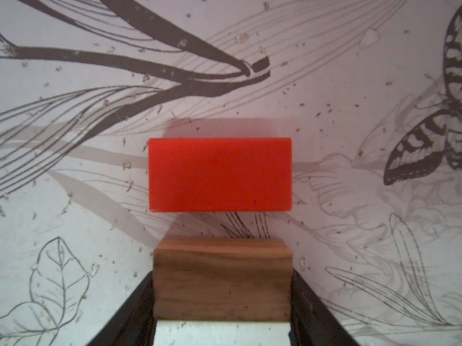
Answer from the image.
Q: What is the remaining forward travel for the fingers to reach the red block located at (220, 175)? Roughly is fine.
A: About 0.01 m.
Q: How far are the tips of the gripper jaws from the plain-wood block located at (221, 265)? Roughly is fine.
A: About 0.02 m.
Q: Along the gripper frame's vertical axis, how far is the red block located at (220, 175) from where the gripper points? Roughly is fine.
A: Up: 0.05 m.
